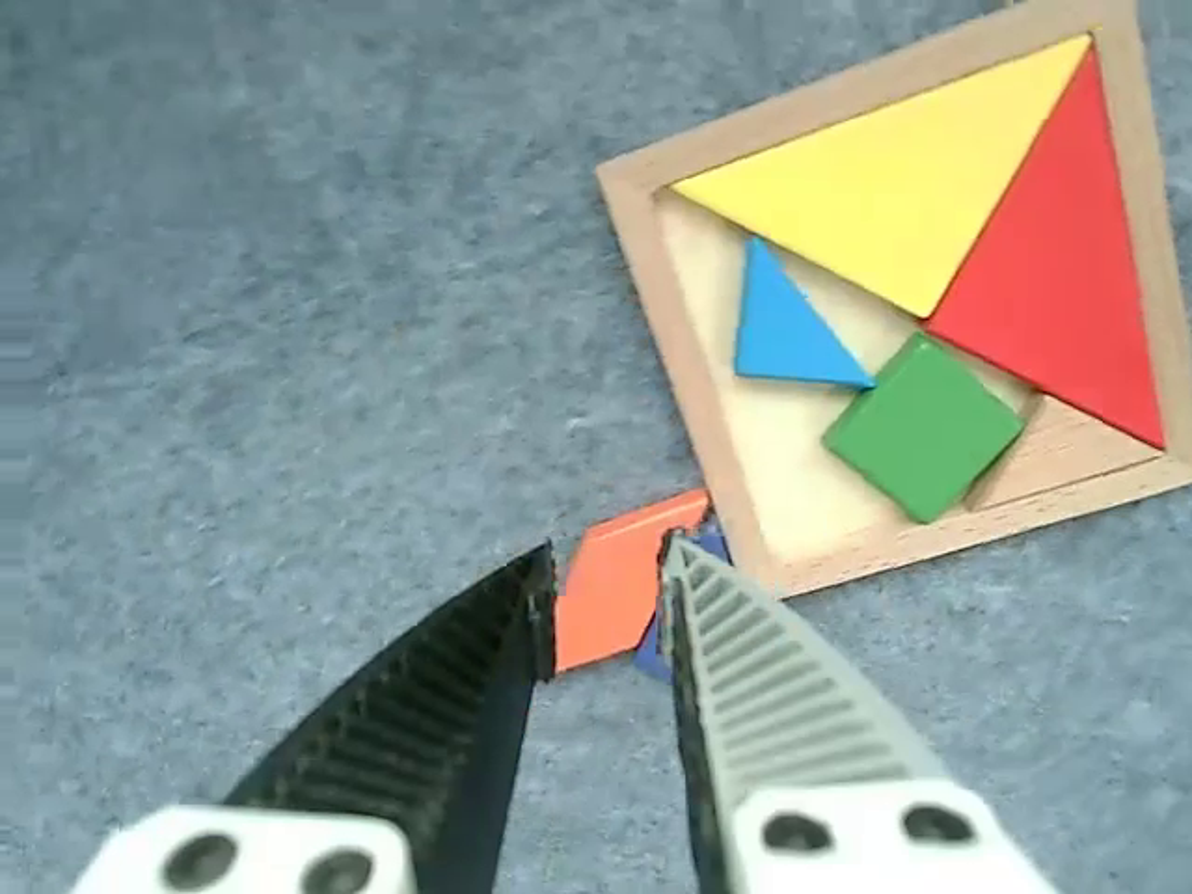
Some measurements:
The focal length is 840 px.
**If the left and right halves of the photo were swapped, would the small blue triangle @ (x=785, y=339) end up in the left half?
[A] yes
[B] no**
A

**A scan reads the image's pixels row by row starting from the bottom. Which does it reach first, the green square or the yellow triangle @ (x=883, y=196)?
[A] the yellow triangle
[B] the green square**
B

